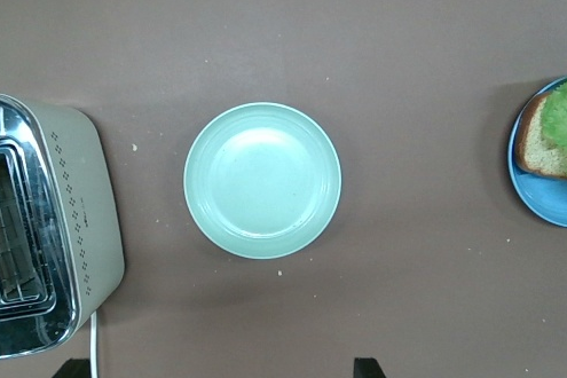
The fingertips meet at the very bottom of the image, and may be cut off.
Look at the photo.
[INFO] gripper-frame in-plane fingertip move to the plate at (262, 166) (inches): right: 0.9 / up: 2.7
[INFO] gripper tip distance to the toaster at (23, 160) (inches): 12.6
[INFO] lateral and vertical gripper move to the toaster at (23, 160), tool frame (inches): left: 7.7 / up: 3.0
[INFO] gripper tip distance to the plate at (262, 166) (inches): 16.8
